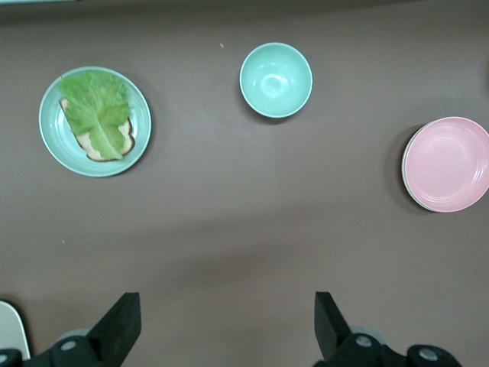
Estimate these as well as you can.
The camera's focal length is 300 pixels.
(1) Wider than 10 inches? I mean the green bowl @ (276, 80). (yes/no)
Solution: No.
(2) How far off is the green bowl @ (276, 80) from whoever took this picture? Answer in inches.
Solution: 22.8 inches or so.
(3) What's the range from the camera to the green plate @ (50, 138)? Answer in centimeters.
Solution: Approximately 54.8 centimeters.
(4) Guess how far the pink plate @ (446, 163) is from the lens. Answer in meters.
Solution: It's 0.623 meters away.
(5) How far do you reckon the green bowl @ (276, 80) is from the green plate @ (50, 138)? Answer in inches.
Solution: roughly 17.4 inches
